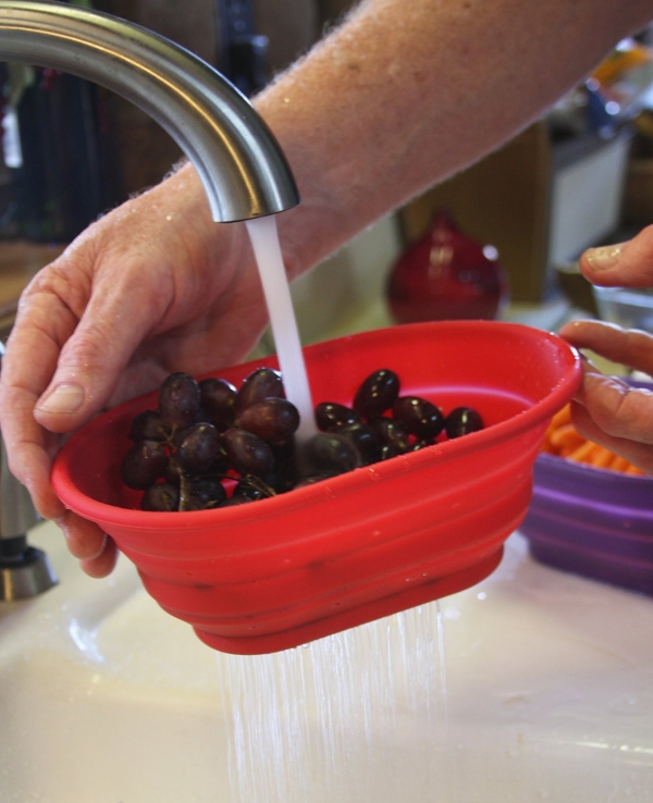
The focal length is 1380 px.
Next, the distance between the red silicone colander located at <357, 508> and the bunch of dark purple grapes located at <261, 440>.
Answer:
71 mm
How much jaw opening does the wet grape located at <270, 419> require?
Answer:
19 mm
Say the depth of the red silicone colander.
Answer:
526 mm
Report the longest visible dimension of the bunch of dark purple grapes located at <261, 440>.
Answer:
152 mm
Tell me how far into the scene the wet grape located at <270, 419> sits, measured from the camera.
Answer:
578 mm
